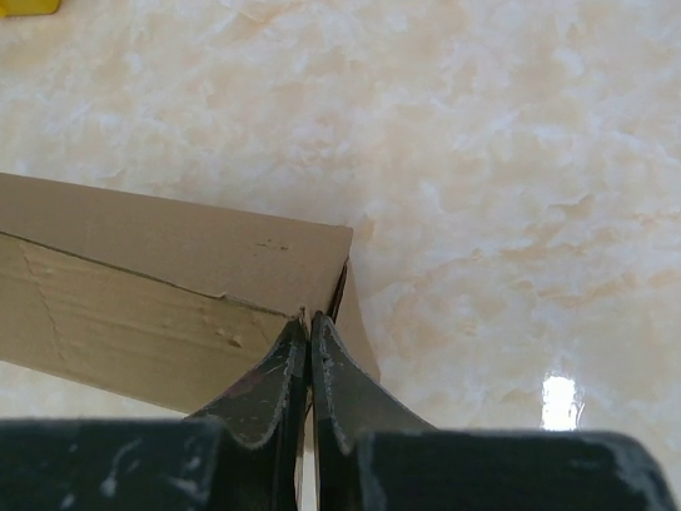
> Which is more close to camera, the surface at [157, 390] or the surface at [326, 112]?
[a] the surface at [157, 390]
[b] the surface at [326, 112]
a
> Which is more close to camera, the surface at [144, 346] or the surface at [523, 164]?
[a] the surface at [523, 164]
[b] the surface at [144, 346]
b
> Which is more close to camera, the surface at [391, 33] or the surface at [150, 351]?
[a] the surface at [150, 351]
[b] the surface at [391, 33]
a
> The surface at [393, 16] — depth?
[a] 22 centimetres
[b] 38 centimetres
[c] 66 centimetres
b
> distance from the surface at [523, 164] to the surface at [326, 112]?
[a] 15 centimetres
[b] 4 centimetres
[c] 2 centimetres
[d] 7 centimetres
a
